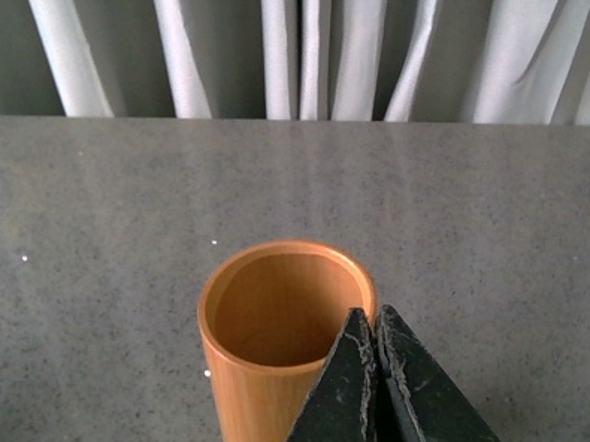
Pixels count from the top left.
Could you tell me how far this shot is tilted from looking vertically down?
51°.

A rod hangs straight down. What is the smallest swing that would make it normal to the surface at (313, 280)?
83°.

